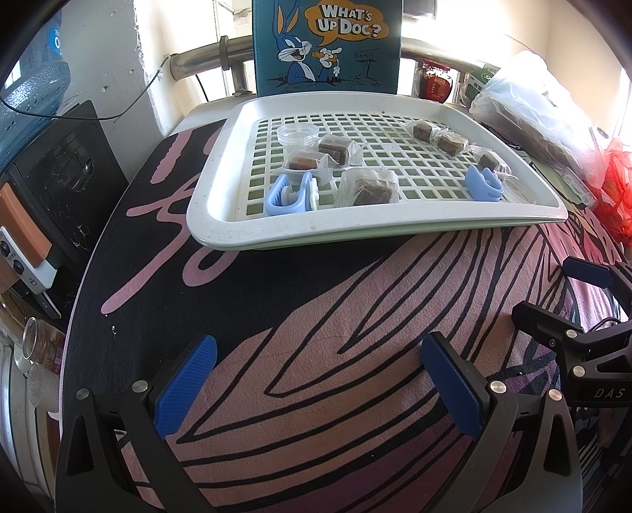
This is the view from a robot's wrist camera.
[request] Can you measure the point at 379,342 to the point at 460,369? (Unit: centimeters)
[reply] Close to 4.6 centimeters.
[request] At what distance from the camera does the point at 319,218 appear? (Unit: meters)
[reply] The point at 319,218 sits about 0.110 meters away.
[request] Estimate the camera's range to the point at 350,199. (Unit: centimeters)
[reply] Approximately 13.8 centimeters.
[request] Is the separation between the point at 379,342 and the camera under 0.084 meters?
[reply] Nope.
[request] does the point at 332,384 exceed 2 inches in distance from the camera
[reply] Yep.
